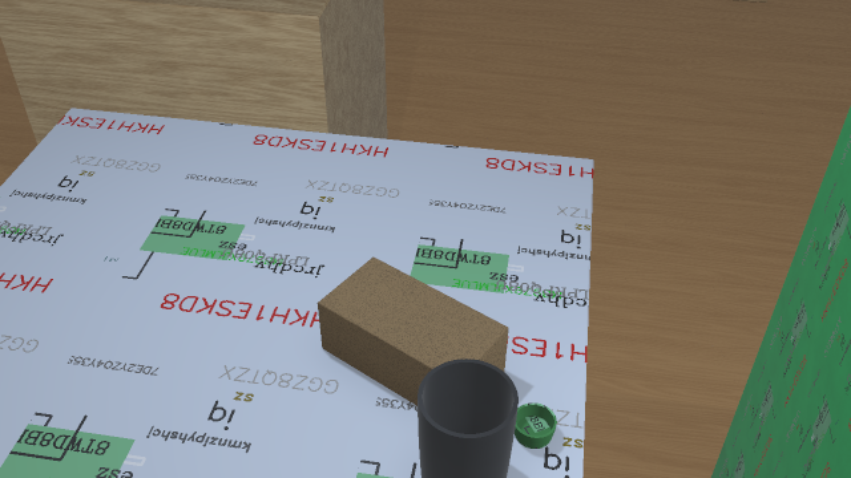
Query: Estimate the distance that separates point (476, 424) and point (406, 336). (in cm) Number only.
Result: 11.4
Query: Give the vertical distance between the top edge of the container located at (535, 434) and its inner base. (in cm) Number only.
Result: 1.6
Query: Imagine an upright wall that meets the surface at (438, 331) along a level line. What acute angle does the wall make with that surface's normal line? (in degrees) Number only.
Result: 0
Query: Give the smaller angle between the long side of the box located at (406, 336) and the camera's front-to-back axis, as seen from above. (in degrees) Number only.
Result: 53
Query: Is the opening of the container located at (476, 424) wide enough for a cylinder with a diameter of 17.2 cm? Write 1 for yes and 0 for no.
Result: 0
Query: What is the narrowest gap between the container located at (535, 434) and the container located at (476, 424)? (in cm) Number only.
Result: 2.6
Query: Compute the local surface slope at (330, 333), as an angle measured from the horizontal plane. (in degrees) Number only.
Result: 90
